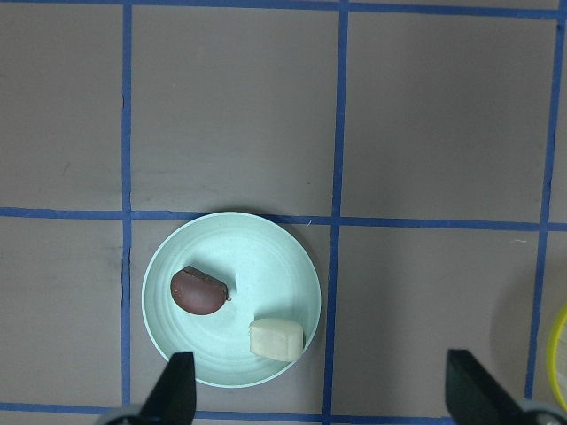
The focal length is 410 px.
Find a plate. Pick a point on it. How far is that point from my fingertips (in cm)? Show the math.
Where the fingertips would meet: at (317, 361), depth ≈ 16.0 cm
Plate: at (241, 248), depth ≈ 47.7 cm
Forward = object depth − fingertip depth = 47.7 − 16.0 = 31.7 cm
Right of the fingertips ≈ -6.5 cm
Down from the fingertips ≈ -1.6 cm
Distance = √(forward² + right² + down²) = √(31.7² + (-6.5)² + (-1.6)²) = 32.4 cm
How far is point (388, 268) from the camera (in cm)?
48.0
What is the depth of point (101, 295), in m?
0.484
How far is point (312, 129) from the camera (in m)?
0.469
